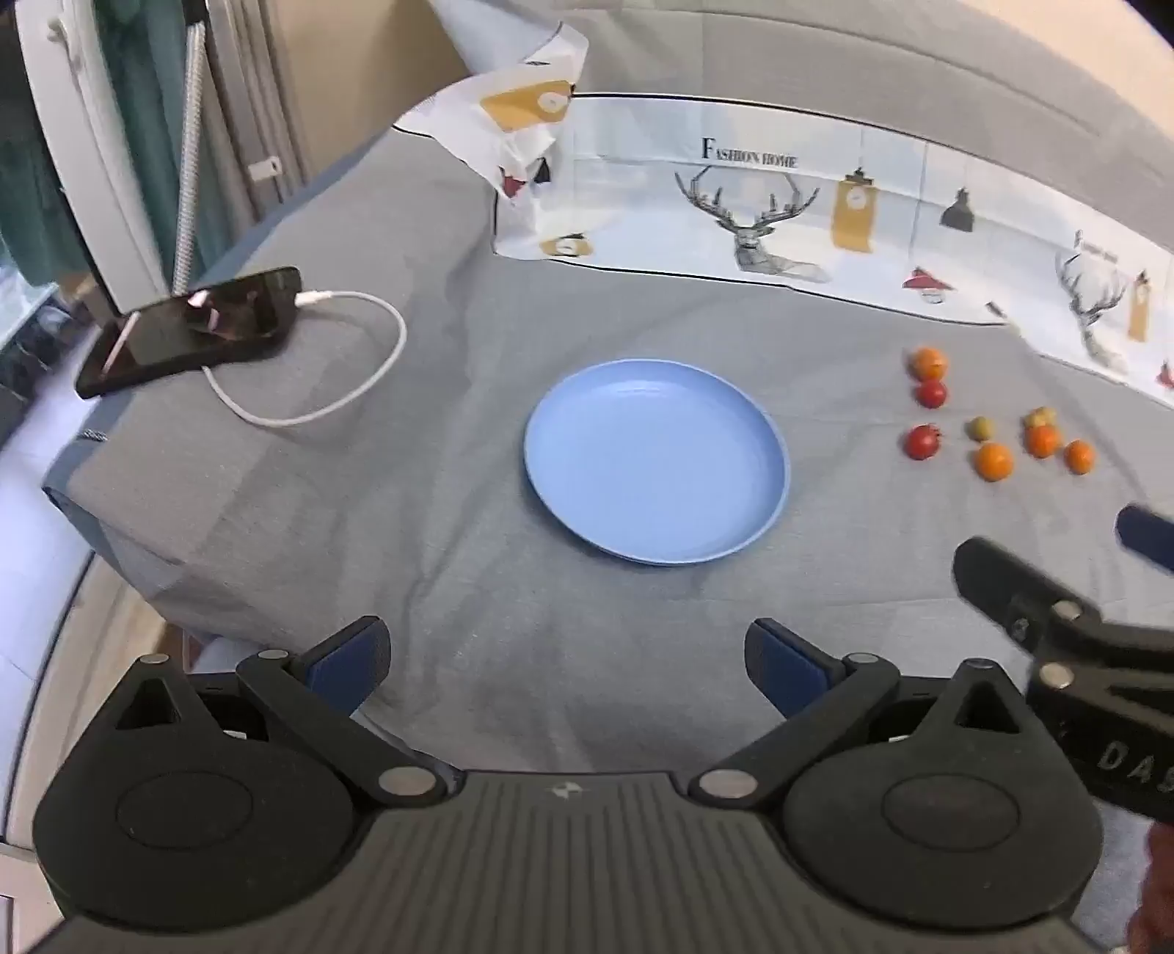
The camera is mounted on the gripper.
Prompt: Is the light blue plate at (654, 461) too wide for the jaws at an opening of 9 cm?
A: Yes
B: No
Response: A

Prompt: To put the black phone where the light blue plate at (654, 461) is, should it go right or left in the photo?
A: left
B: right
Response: B

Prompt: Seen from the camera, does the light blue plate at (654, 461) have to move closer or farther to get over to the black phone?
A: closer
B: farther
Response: A

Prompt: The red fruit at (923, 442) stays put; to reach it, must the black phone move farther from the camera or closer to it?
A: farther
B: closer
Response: A

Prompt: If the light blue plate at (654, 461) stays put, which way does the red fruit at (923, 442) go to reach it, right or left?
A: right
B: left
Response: B

